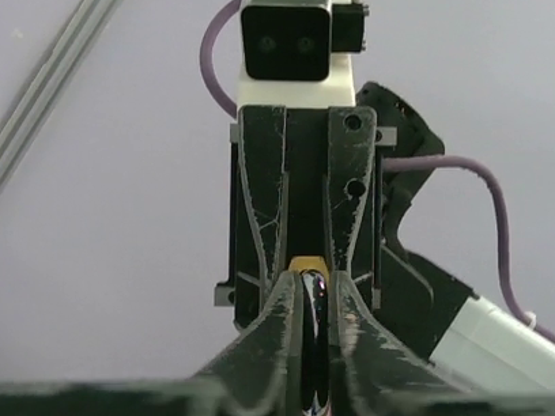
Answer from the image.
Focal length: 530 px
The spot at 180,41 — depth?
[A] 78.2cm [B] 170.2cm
A
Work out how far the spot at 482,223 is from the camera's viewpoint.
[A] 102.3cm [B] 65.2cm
B
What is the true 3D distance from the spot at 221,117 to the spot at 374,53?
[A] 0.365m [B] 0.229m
B
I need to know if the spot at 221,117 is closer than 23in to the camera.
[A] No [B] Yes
A
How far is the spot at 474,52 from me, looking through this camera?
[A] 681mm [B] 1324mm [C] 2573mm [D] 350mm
A
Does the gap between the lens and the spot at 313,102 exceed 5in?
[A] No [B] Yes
B
